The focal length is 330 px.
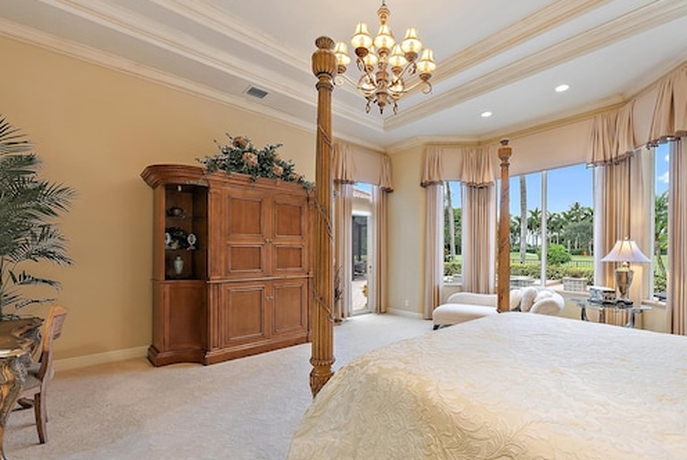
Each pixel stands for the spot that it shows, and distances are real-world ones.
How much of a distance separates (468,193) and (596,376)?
16.2ft

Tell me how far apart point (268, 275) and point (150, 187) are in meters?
1.65

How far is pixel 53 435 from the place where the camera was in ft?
7.51

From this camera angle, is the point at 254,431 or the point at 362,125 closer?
the point at 254,431

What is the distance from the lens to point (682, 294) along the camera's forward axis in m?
3.04

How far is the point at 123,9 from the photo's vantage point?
3.49m

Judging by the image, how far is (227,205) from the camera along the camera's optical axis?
152 inches

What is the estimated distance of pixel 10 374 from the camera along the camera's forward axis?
1.91m

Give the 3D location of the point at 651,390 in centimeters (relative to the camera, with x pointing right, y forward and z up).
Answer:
(115, 109, -59)

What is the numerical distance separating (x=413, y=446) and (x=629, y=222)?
14.6 ft

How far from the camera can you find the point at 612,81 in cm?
385

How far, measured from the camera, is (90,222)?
3.75m

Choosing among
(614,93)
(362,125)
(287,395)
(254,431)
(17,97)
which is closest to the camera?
(254,431)

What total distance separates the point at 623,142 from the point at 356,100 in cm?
354

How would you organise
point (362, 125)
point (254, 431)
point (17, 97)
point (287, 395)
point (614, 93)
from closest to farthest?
point (254, 431)
point (287, 395)
point (17, 97)
point (614, 93)
point (362, 125)

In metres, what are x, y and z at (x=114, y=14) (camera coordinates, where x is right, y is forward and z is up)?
(-2.06, 3.47, 1.95)

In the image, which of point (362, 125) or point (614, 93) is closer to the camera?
point (614, 93)

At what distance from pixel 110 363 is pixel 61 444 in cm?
161

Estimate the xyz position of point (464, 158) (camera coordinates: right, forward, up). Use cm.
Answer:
(218, 581, 123)

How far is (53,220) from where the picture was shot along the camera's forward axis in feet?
11.7

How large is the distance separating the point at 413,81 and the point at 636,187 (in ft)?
10.3

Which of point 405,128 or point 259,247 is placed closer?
point 259,247

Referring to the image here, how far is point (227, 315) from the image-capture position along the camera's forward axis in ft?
12.3
